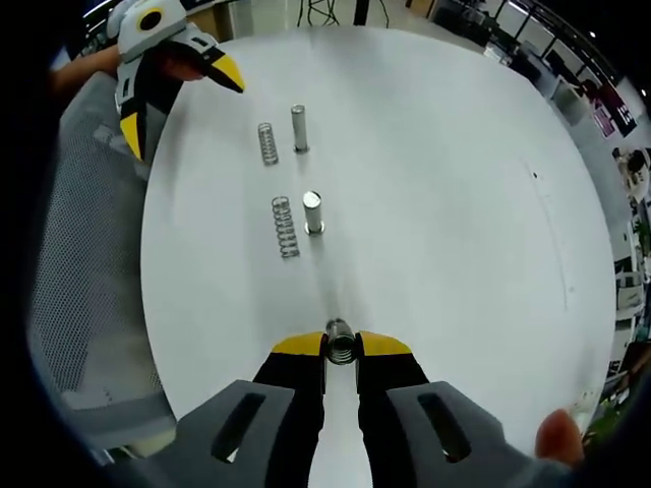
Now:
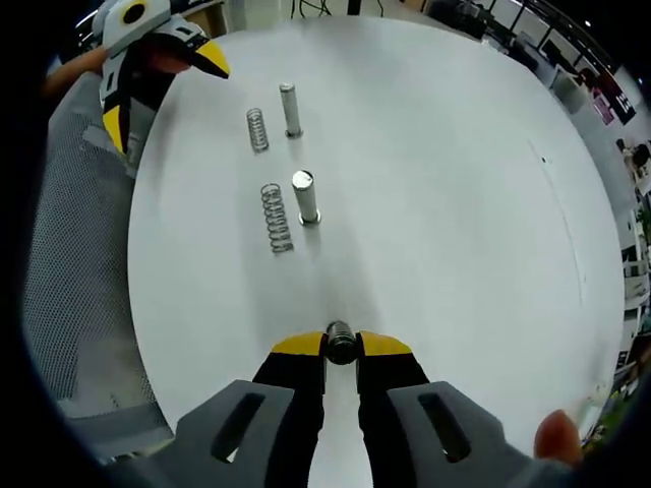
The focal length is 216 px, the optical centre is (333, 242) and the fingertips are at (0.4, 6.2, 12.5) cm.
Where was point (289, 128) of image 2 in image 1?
[297, 143]
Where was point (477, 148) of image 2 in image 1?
[471, 163]
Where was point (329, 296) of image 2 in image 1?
[329, 299]
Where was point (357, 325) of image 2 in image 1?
[352, 325]
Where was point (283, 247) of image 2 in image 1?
[290, 253]
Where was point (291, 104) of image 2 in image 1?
[300, 122]
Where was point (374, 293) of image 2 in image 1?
[368, 297]
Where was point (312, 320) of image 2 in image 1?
[312, 320]
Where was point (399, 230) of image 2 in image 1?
[393, 240]
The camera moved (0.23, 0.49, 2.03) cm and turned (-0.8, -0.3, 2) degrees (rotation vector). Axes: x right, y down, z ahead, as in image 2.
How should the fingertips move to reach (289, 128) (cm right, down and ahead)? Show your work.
Match in image 1: (297, 143)
Lens distortion: too large to triangulate
Depth by eye ≈ 17.4 cm
Right of the camera ≈ -4.0 cm
Down from the camera ≈ -10.3 cm
Offset = (right, down, depth) - fingertips = (-4.0, -10.3, 17.4) - (0.4, 6.2, 12.5) = (-4.4, -16.5, 4.9) cm
Between the fingers? no
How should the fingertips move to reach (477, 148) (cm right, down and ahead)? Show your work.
Match in image 1: (471, 163)
Lens distortion: too large to triangulate
Depth by eye ≈ 19.8 cm
Right of the camera ≈ 17.2 cm
Down from the camera ≈ -11.1 cm
Offset = (right, down, depth) - fingertips = (17.2, -11.1, 19.8) - (0.4, 6.2, 12.5) = (16.8, -17.3, 7.3) cm
Between the fingers? no
